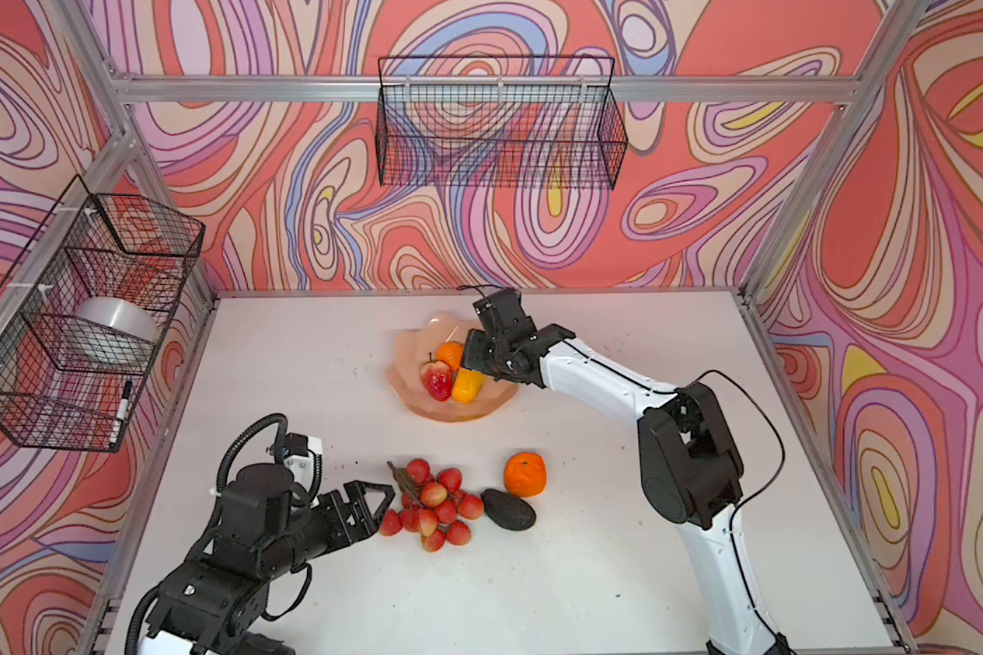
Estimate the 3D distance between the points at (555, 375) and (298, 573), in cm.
38.1
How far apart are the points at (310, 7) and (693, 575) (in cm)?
94.2
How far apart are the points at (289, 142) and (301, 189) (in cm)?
9.6
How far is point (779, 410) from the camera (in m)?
1.053
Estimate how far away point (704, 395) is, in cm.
60.1
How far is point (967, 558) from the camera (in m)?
0.753
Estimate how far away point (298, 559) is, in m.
0.618
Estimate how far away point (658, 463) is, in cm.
58.7
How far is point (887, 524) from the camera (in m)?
0.886
